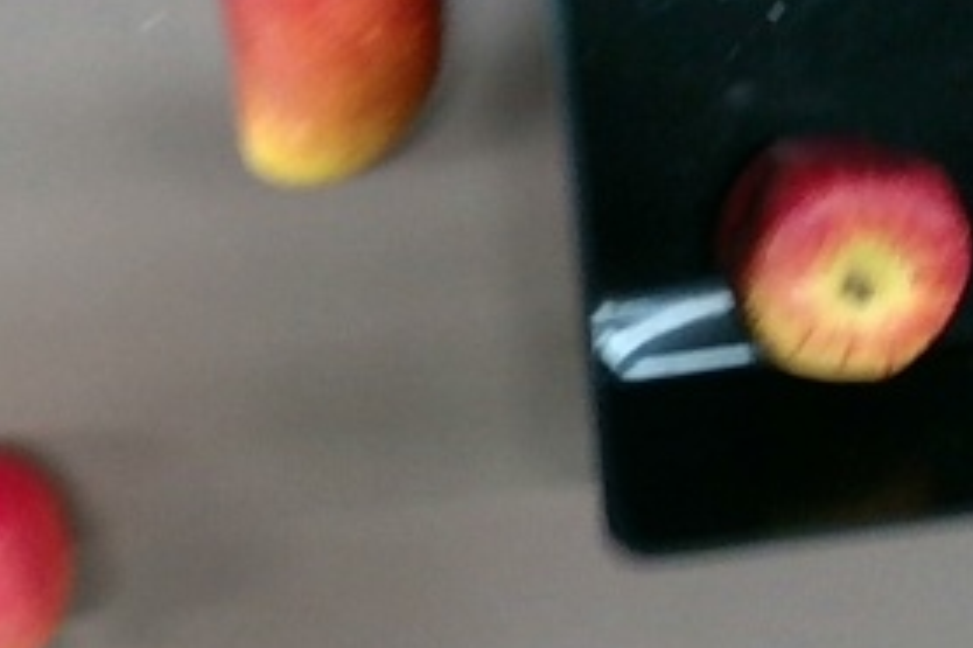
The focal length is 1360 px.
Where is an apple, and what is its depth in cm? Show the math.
Position in the image: (848, 246)
Edges: (722, 259), (971, 259)
Size in the image = 971 - 722 = 249 px
Real size ≈ 6.8 cm
Depth = focal length × real size / size in the image = 1360 × 6.8 / 249 = 37.1 cm
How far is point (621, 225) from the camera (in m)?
0.439
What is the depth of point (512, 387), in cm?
46.1
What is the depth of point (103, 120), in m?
0.426
